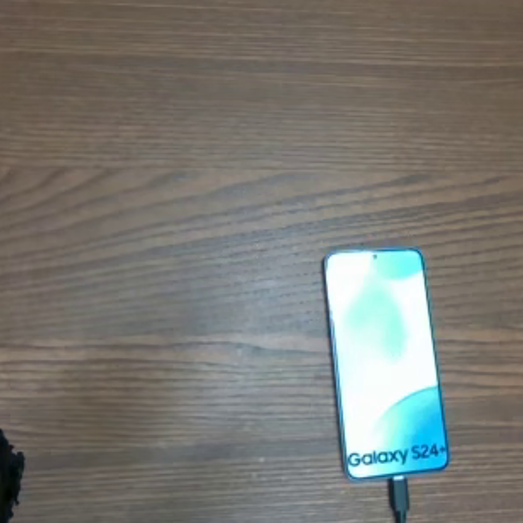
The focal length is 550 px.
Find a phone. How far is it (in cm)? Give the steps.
Location: (393, 427)
Edges: (375, 249), (398, 474)
Size in pixels = √((398 − 375)² + (474 − 249)²) = 226 px
Physical size ≈ 15.7 cm
Distance from the camera = focal length × physical size ÷ size in pixels = 550 × 15.7 ÷ 226 = 38.2 cm
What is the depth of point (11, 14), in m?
0.404
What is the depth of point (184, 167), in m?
0.402
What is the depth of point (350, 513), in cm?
37.2
